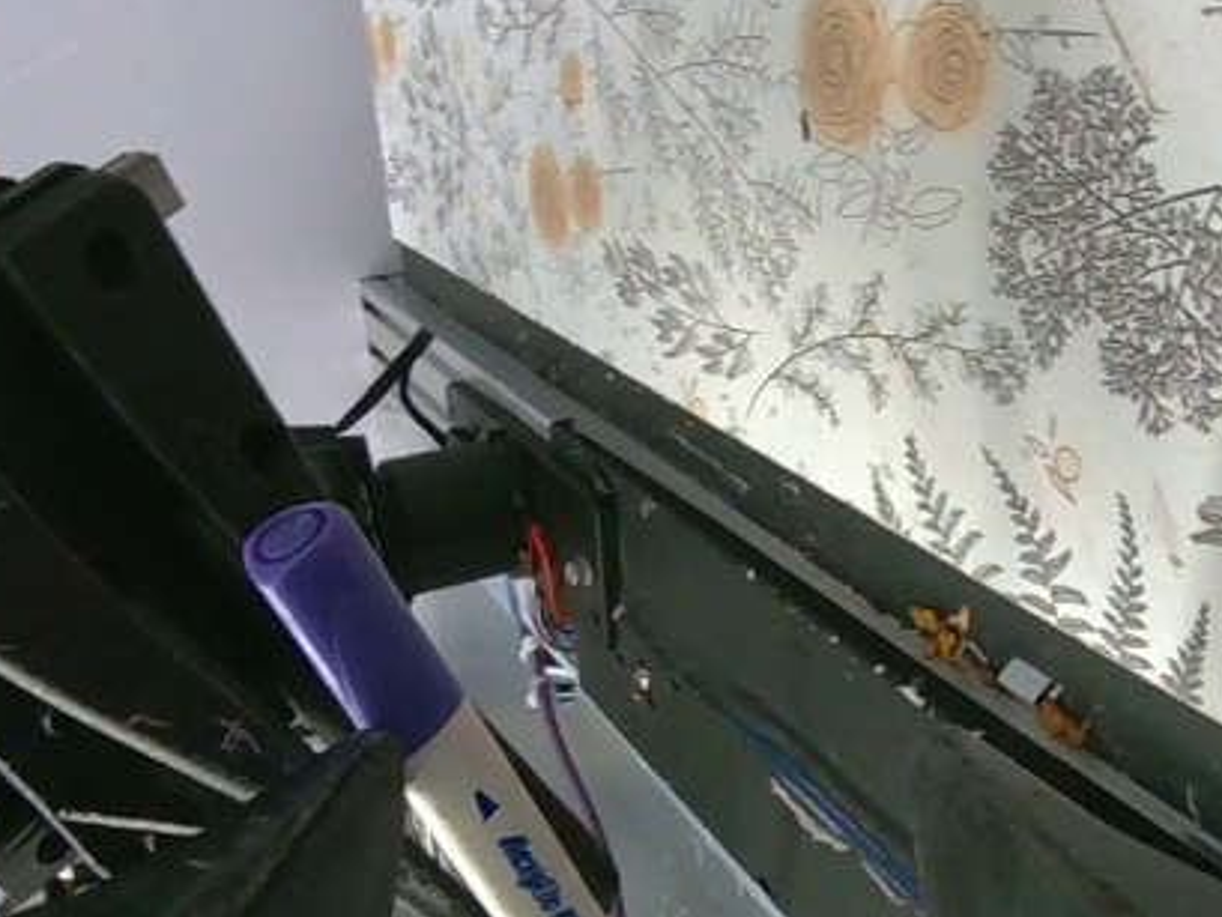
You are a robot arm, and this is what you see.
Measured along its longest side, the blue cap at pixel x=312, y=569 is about 31 millimeters.
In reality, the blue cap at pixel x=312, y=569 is 12 millimeters wide.
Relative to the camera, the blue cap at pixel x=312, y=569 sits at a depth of 137 millimeters.
